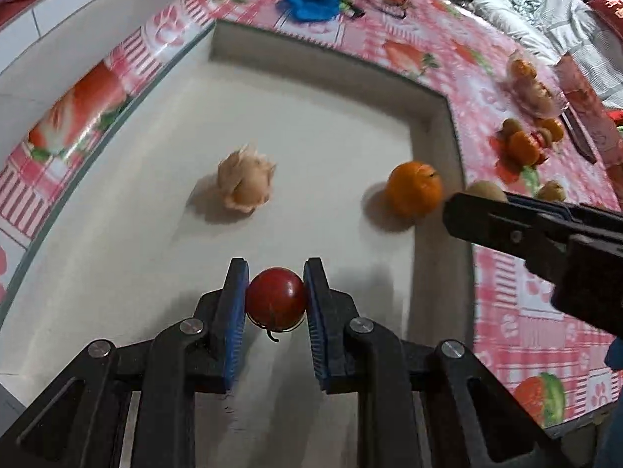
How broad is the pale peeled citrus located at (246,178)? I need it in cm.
Looks like 3.0 centimeters.

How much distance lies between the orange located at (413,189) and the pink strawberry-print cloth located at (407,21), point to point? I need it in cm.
About 37.1 centimeters.

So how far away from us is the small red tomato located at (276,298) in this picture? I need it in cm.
Close to 10.7 centimeters.

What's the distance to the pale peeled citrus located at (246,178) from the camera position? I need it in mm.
154 millimeters.

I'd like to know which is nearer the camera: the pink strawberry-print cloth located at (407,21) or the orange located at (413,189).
The orange.

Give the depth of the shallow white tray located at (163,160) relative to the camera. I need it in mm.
Maybe 181 millimeters.

